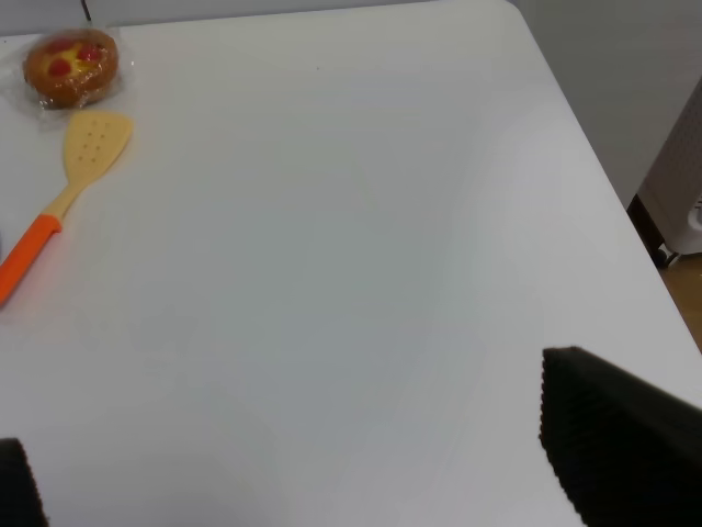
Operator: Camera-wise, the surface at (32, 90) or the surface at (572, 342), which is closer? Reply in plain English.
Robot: Closer: the surface at (572, 342)
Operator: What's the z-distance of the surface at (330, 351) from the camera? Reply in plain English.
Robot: I'd say 41.8 centimeters.
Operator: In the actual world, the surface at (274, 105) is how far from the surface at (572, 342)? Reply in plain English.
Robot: About 30.6 centimeters.
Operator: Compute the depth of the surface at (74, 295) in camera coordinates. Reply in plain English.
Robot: It's 43.9 centimeters away.
